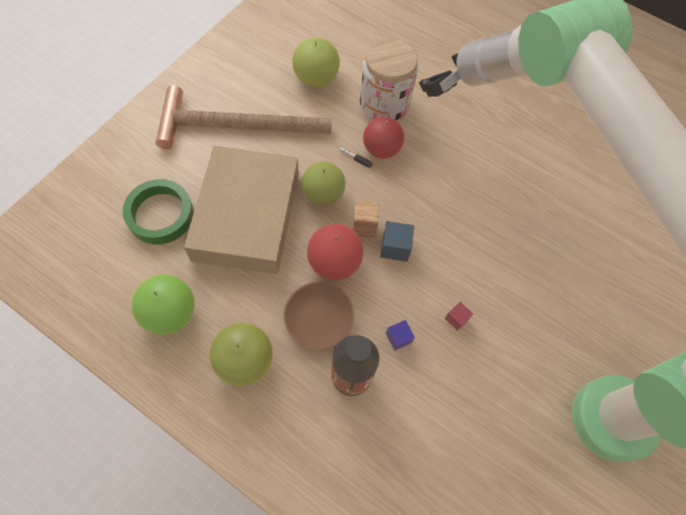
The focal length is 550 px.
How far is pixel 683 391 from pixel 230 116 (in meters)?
0.725

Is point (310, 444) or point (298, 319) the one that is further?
point (298, 319)

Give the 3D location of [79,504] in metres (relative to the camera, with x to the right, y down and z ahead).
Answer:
(-0.641, 0.602, 1.349)

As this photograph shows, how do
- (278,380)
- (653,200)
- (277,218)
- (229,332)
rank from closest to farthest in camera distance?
(653,200)
(229,332)
(278,380)
(277,218)

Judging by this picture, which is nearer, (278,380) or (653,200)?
(653,200)

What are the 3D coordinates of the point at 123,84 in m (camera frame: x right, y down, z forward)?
(-0.747, -0.590, 1.886)

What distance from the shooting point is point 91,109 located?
1.836m

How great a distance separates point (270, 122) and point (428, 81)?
264mm

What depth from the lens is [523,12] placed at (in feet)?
3.492

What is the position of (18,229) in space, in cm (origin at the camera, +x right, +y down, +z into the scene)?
(-48.7, -4.3, 83.2)

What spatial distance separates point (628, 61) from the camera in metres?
0.575

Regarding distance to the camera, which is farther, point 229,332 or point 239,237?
point 239,237

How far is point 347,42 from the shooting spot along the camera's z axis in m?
1.014

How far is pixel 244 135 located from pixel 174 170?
0.128 meters

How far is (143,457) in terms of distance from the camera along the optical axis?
139.9 centimetres

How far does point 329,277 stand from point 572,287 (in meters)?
0.368

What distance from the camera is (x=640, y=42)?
1.044 metres

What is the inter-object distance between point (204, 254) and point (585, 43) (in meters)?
0.547

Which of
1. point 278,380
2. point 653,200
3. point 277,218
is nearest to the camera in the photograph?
point 653,200

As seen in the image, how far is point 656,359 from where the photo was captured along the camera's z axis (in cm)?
78.8

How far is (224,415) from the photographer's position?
2.402ft

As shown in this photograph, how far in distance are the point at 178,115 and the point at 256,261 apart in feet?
0.986

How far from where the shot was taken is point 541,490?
0.710 m
